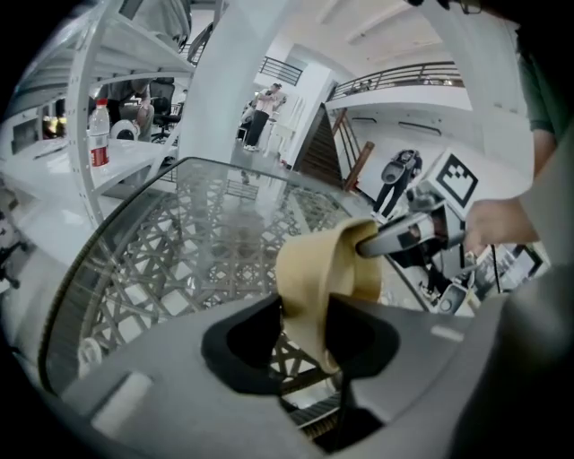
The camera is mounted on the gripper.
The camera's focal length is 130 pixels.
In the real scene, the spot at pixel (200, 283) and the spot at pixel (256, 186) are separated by 13.0 inches, point to point.
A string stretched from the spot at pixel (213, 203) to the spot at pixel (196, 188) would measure 2.9 inches.
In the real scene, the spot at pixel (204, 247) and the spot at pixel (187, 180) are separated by 8.9 inches, point to point.
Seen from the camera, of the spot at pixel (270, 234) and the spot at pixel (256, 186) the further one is the spot at pixel (256, 186).
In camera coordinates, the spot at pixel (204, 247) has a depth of 6.9 inches.
